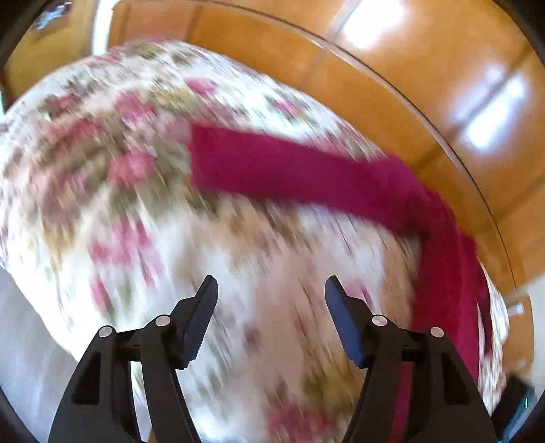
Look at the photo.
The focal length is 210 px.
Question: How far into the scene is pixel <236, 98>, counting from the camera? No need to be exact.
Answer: About 27 cm.

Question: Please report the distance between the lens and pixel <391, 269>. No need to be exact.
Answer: It's 23 cm away.

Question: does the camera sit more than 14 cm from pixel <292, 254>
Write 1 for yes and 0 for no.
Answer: 1

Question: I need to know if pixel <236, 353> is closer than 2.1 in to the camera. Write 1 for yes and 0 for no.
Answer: 0

